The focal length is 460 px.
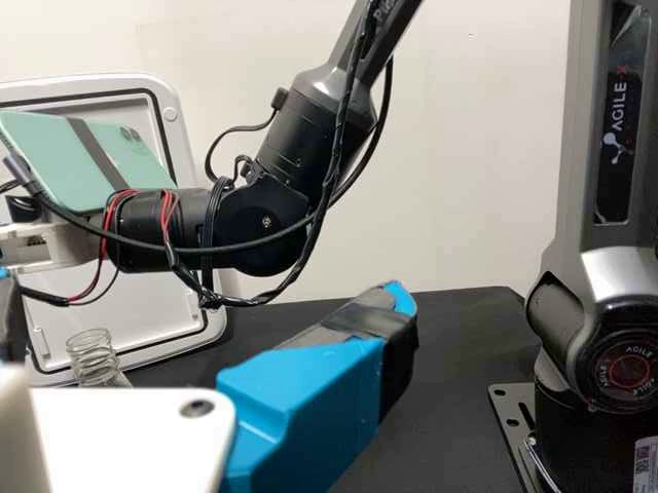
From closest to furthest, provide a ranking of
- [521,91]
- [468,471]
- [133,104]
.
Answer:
[468,471] → [133,104] → [521,91]

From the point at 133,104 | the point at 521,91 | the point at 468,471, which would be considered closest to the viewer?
the point at 468,471

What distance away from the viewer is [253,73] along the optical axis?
687 mm

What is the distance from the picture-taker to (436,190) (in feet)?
2.337

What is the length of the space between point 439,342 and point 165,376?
1.145 feet

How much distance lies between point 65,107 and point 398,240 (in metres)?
0.486

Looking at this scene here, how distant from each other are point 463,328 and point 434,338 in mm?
47

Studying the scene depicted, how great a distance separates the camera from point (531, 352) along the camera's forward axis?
53.0cm

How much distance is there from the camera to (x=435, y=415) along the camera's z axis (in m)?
0.444

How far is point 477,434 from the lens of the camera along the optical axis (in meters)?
0.410

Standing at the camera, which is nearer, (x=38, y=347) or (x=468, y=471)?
(x=468, y=471)

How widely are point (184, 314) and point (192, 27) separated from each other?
41.3 centimetres

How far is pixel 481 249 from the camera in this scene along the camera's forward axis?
2.399 ft

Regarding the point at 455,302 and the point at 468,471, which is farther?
the point at 455,302

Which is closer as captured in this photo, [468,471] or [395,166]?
[468,471]

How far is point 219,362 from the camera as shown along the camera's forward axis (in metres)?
0.604

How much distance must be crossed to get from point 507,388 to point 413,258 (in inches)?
12.34

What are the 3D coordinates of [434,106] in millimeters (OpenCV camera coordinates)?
(159, -209, 681)

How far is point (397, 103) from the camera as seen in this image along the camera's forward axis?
0.683m

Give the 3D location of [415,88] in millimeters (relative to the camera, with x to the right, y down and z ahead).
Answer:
(130, -233, 676)

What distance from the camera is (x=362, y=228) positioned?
2.411 ft

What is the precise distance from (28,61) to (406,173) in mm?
591

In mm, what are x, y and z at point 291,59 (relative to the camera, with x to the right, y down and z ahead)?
(-52, -278, 679)
